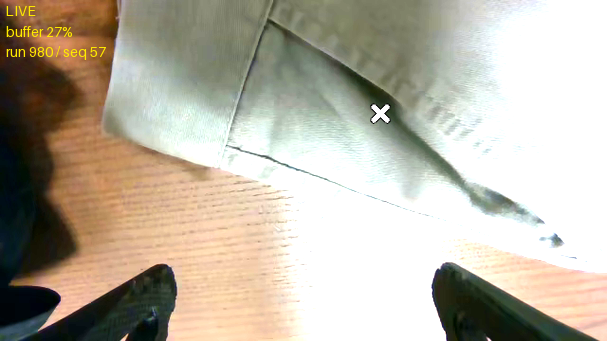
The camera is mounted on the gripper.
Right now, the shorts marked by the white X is 6.2cm from the gripper tips.
